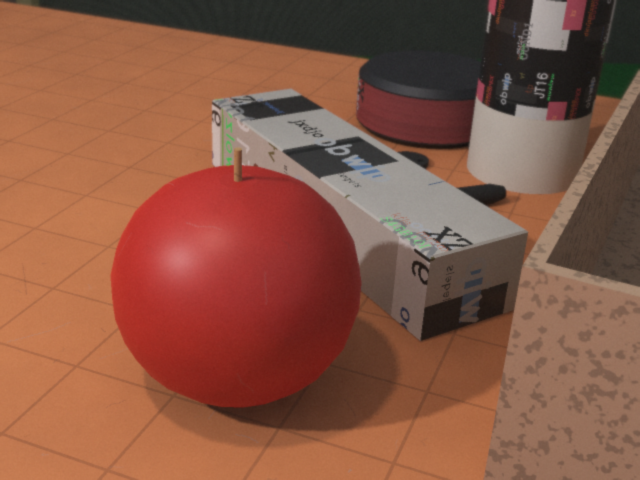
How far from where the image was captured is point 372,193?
0.35m

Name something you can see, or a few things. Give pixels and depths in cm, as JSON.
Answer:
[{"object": "box", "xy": [386, 210], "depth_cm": 33.6}]

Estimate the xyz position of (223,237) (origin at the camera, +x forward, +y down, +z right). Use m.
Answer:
(0.245, -0.001, -0.027)

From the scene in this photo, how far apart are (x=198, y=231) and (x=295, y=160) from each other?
136 mm

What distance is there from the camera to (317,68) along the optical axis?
617 millimetres

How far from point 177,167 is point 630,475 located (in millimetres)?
288

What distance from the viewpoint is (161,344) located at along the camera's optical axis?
0.25 m

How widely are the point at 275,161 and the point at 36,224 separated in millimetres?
111

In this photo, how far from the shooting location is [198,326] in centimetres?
24.4

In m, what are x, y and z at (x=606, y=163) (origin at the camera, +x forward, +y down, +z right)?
(0.307, -0.027, 0.102)

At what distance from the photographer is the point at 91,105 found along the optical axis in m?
0.53

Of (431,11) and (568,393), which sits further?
(431,11)

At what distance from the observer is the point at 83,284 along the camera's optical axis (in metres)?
0.35

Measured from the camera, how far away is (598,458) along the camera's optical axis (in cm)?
23.7

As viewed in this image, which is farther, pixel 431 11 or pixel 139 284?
pixel 431 11

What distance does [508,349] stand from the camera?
23.6 centimetres

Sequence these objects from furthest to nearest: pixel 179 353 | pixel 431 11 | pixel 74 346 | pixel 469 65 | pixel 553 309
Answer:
pixel 431 11 > pixel 469 65 > pixel 74 346 > pixel 179 353 > pixel 553 309

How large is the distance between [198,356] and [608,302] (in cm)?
11.3
